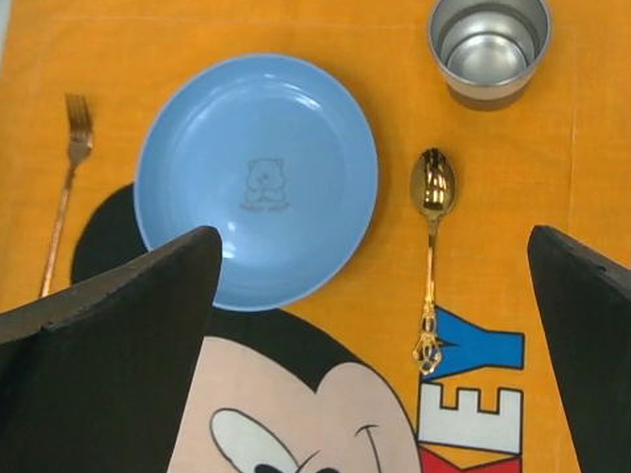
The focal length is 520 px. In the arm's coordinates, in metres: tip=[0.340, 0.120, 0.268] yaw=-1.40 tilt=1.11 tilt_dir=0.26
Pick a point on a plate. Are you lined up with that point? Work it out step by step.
Plate: at (261, 152)
Spot straight below the gripper: (436, 268)
Gap right in the image ≈ -0.140 m
Gap up in the image ≈ 0.093 m
Image right, in the arm's axes = (cos(yaw), sin(yaw)) = (cos(-1.40), sin(-1.40)) = (0.170, -0.985)
Image up, in the arm's axes = (-sin(yaw), cos(yaw)) = (0.985, 0.170)
Move = gap right × image right + gap up × image up = -0.140 × (0.170, -0.985) + 0.093 × (0.985, 0.170) = (0.068, 0.154) m
New position = tip + move = (0.340, 0.120) + (0.068, 0.154) = (0.408, 0.274) m
Distance to move = √(0.068² + 0.154²) = 0.168 m
Lined up (within 0.02 m)? 0.168 ≥ 0.02, so no
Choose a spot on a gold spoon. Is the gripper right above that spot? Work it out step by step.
Gold spoon: at (431, 181)
Spot straight below the gripper: (436, 268)
Gap right in the image ≈ 0.000 m
Gap up in the image ≈ 0.062 m
Image right, in the arm's axes = (cos(yaw), sin(yaw)) = (cos(-1.40), sin(-1.40)) = (0.170, -0.985)
Image up, in the arm's axes = (-sin(yaw), cos(yaw)) = (0.985, 0.170)
Move = gap right × image right + gap up × image up = 0.000 × (0.170, -0.985) + 0.062 × (0.985, 0.170) = (0.061, 0.011) m
New position = tip + move = (0.340, 0.120) + (0.061, 0.011) = (0.401, 0.131) m
Distance to move = √(0.061² + 0.011²) = 0.062 m
Lined up (within 0.02 m)? 0.062 ≥ 0.02, so no
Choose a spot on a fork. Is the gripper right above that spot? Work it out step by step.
Fork: at (78, 149)
Spot straight below the gripper: (436, 268)
Gap right in the image ≈ -0.315 m
Gap up in the image ≈ 0.103 m
Image right, in the arm's axes = (cos(yaw), sin(yaw)) = (cos(-1.40), sin(-1.40)) = (0.170, -0.985)
Image up, in the arm's axes = (-sin(yaw), cos(yaw)) = (0.985, 0.170)
Move = gap right × image right + gap up × image up = -0.315 × (0.170, -0.985) + 0.103 × (0.985, 0.170) = (0.048, 0.328) m
New position = tip + move = (0.340, 0.120) + (0.048, 0.328) = (0.388, 0.448) m
Distance to move = √(0.048² + 0.328²) = 0.331 m
Lined up (within 0.02 m)? 0.331 ≥ 0.02, so no
